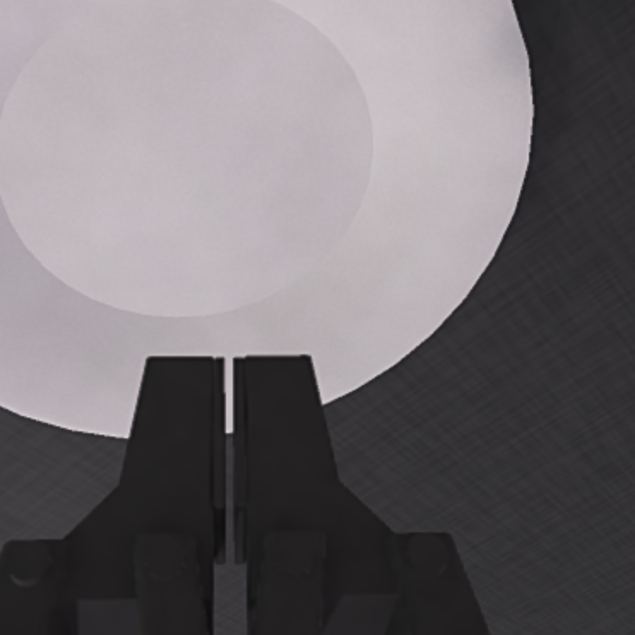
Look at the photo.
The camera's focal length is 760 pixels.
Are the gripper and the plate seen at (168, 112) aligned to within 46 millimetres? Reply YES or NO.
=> YES
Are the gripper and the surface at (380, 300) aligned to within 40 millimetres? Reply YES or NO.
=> NO
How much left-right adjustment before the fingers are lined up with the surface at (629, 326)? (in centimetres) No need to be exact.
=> right by 15 centimetres
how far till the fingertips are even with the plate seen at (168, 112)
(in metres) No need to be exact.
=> about 0.10 metres
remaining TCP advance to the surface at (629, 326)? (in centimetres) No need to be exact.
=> about 11 centimetres
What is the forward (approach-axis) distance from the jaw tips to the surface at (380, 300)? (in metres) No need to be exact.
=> about 0.09 metres
